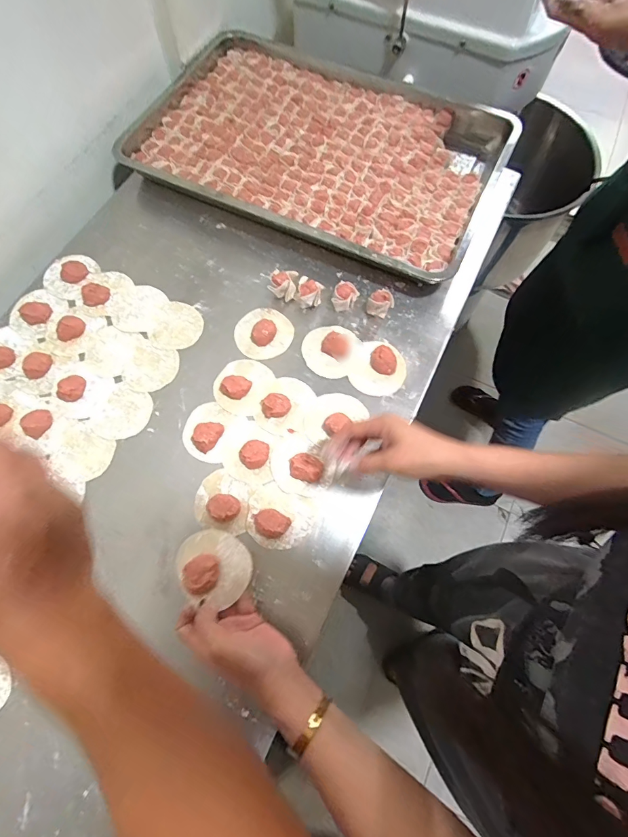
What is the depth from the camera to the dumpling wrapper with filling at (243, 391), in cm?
54.3
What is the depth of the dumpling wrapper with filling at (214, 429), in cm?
51.9
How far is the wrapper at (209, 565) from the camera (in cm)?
41.2
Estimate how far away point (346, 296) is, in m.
0.569
